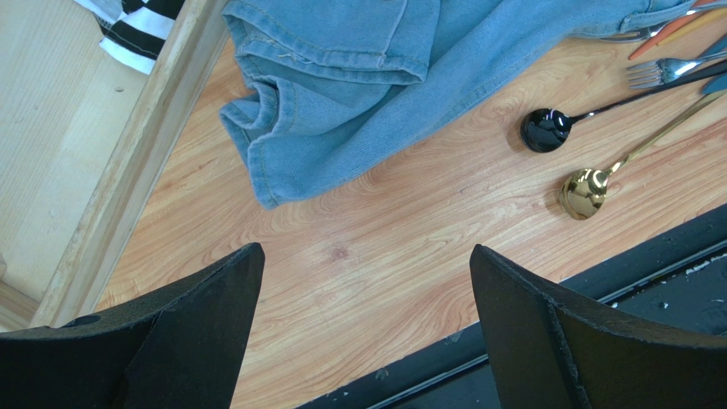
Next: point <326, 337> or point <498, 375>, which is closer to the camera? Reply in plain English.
Comparing how far point <326, 337> and point <498, 375> are from the camera, the nearer is point <498, 375>.
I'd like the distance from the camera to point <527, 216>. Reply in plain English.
Point <527, 216> lies at roughly 33.9cm from the camera.
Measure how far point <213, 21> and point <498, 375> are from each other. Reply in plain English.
The distance from point <213, 21> to point <498, 375> is 34.8cm.
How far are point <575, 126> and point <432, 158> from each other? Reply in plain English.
From point <575, 126> to point <432, 158> it is 13.2cm.
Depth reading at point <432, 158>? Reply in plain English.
The distance from the camera to point <432, 158> is 34.3cm.
